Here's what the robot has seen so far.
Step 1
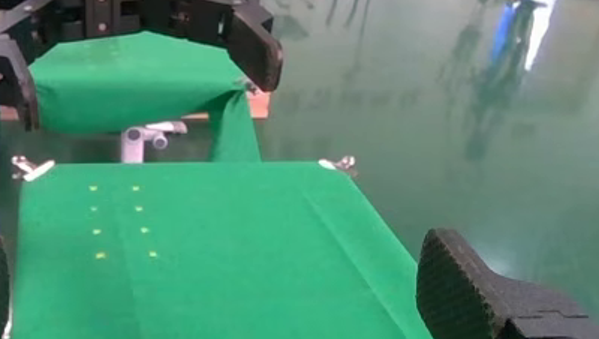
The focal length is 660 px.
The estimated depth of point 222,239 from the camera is 97.8 cm.
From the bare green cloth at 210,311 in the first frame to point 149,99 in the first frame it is 78.8 cm.
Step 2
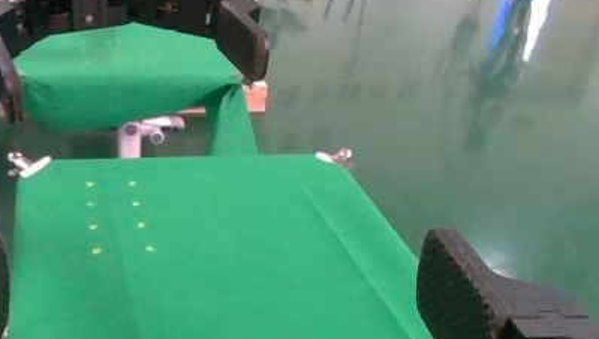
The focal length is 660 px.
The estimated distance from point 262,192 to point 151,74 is 55.2 cm.
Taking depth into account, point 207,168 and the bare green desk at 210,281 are 31.1 cm apart.
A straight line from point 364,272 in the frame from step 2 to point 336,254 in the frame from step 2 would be 5.2 cm long.
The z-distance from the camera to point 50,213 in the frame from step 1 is 96.2 cm.
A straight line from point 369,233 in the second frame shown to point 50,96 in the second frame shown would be 82.5 cm long.
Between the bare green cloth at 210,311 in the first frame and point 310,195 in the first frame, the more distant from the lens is point 310,195 in the first frame.
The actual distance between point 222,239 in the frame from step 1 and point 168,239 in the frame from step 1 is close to 8.1 cm.
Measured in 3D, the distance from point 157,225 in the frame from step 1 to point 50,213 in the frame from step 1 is 17.0 cm.
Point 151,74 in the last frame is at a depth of 149.2 cm.
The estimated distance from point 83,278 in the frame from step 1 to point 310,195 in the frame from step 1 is 42.5 cm.
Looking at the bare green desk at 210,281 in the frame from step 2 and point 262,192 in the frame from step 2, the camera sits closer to the bare green desk at 210,281 in the frame from step 2.
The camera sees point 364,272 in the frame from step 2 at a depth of 94.0 cm.
